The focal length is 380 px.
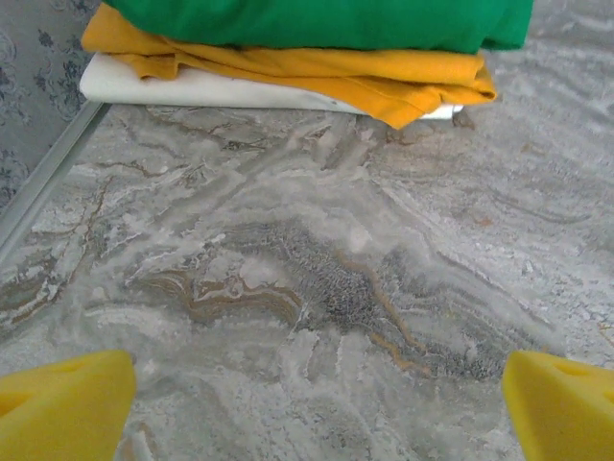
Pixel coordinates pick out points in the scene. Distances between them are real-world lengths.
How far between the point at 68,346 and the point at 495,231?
0.213 m

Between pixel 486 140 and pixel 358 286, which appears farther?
pixel 486 140

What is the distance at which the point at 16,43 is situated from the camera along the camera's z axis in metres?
0.261

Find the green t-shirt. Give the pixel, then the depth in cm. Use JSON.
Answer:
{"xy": [317, 21], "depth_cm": 20.3}

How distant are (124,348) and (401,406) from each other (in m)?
0.124

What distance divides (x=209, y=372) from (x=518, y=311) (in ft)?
0.458

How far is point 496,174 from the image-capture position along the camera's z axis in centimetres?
21.0

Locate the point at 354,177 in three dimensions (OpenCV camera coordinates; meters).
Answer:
(0.024, -0.031, 0.215)

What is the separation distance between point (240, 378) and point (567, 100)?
0.255 m

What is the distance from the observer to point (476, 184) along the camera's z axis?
0.207 m

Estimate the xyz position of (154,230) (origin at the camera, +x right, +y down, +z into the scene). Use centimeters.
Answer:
(-8.5, 0.0, 20.4)

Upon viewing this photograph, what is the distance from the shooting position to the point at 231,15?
0.678 feet

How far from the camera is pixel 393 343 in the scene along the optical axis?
0.539 feet

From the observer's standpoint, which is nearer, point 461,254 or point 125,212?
point 461,254

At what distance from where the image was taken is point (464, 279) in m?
0.178

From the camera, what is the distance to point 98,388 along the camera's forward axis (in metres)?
0.081

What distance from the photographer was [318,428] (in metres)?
0.148

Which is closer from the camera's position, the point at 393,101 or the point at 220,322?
the point at 220,322
